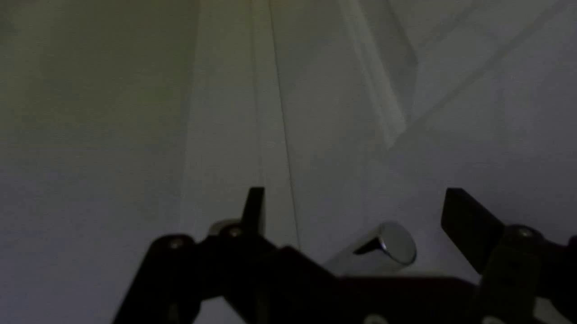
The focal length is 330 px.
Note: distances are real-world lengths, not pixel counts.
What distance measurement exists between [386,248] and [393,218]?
0.099 metres

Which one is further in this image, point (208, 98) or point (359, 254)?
point (208, 98)

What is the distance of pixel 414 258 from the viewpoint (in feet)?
0.414

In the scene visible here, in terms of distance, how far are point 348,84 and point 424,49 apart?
81 mm

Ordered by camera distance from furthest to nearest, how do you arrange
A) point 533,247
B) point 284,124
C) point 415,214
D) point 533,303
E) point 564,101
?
point 284,124 → point 415,214 → point 564,101 → point 533,247 → point 533,303

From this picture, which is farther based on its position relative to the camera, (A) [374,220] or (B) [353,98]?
(B) [353,98]

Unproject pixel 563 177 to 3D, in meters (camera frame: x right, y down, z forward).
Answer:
(0.119, 0.006, 0.145)

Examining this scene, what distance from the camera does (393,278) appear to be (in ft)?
0.314

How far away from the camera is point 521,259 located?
94 mm

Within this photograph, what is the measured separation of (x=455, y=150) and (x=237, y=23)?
381 mm

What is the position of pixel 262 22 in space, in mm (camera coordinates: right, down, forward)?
(-43, -212, 498)

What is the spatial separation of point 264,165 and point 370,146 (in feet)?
0.405

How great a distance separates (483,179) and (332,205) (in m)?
0.124

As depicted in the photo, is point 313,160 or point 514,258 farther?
point 313,160

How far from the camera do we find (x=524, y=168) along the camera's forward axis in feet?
0.524

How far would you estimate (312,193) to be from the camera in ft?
1.005

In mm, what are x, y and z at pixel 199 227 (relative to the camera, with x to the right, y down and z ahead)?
(-77, 54, 278)

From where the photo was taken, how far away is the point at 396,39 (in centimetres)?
26.4

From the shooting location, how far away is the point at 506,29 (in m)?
0.185

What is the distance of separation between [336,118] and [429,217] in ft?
0.454

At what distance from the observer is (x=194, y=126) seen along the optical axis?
0.337 meters

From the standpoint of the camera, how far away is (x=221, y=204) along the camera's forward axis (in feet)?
0.975

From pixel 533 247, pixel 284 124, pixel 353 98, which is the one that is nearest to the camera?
pixel 533 247
